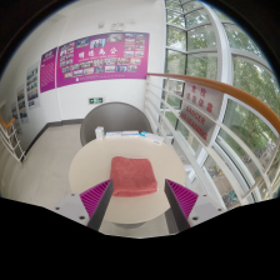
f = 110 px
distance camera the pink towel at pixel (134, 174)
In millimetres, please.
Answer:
431 millimetres.
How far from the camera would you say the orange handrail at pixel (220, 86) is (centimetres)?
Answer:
33.9 centimetres.
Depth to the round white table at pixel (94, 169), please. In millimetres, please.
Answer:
485 millimetres.
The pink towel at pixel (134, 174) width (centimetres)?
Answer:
18.0 centimetres.
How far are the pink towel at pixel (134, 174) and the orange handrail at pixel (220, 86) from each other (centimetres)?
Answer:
54.2 centimetres.
